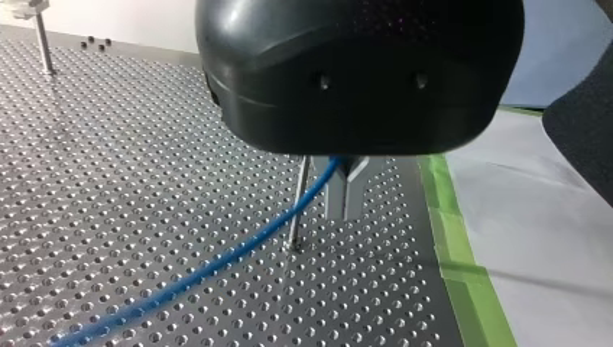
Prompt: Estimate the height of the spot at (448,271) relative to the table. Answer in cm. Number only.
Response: 0.0

